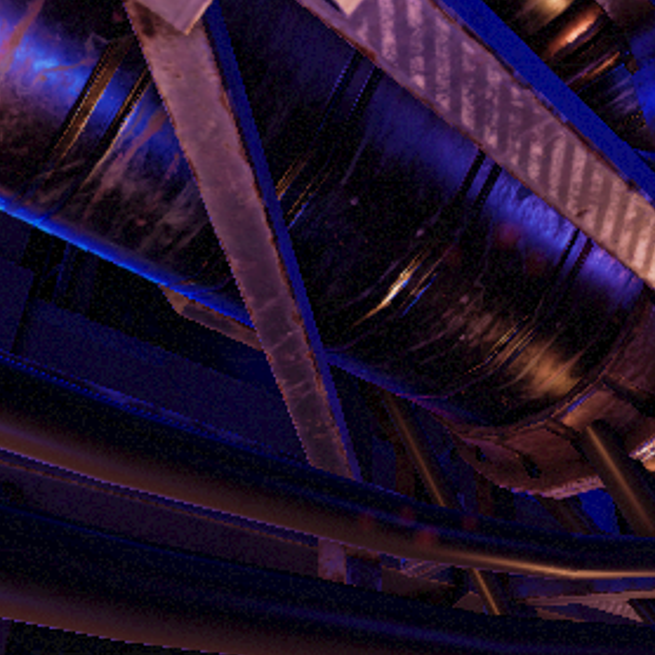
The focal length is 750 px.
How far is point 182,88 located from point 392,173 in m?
0.85

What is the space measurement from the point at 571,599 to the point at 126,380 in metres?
3.62

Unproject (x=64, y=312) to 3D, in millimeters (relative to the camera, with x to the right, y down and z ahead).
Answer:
(-1818, -69, 5891)

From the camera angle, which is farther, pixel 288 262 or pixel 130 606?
pixel 288 262

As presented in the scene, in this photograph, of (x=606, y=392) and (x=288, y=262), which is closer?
(x=288, y=262)

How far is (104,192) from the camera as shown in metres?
2.19

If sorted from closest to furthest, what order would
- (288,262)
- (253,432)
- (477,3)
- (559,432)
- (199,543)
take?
(477,3) < (288,262) < (559,432) < (199,543) < (253,432)

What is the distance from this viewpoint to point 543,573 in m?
1.85

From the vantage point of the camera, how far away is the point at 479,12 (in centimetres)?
172

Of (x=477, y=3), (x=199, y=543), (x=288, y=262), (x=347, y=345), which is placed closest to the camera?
(x=477, y=3)

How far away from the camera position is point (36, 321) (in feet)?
18.7

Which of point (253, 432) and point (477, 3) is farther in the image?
point (253, 432)

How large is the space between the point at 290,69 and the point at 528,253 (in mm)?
972

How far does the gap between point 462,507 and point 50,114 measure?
2.53m

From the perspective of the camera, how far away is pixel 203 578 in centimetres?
103

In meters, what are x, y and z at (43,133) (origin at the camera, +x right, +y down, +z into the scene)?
(-0.66, -0.46, 2.05)

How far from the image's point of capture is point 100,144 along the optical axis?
6.78ft

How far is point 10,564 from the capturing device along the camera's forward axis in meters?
0.91

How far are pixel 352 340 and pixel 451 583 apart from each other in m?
4.85

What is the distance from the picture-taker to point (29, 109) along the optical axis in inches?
78.7

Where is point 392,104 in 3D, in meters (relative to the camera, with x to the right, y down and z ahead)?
(0.20, -0.62, 2.21)

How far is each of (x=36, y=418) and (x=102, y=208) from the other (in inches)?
44.4

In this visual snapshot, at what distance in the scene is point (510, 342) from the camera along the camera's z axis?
267 cm
